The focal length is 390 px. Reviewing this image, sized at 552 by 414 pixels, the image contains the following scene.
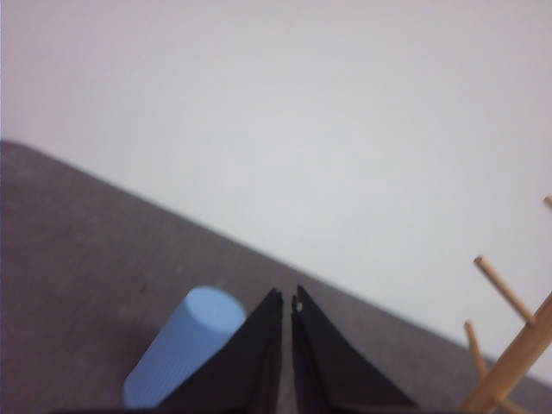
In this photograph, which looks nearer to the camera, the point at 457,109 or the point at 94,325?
the point at 94,325

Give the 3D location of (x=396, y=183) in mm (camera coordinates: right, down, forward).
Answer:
(212, -45, 761)

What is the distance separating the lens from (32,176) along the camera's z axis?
61.5cm

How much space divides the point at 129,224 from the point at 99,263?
137 millimetres

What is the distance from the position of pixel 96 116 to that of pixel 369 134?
0.491 meters

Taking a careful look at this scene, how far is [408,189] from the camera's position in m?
0.766

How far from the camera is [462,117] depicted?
72.8 cm

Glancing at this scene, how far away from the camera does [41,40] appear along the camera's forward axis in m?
0.652

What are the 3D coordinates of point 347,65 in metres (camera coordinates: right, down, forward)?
(0.105, -0.246, 0.688)

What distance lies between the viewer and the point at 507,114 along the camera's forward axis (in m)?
0.731

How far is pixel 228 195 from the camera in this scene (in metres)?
0.752

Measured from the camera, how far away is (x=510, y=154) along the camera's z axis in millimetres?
756

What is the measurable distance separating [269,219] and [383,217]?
22.7 cm

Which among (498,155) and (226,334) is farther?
(498,155)

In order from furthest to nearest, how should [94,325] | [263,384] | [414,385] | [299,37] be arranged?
[299,37], [414,385], [94,325], [263,384]

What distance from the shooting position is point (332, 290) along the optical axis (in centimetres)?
80.0

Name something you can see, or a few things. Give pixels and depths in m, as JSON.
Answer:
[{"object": "tree", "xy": [508, 354], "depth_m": 0.365}]

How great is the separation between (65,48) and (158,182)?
26.5 centimetres
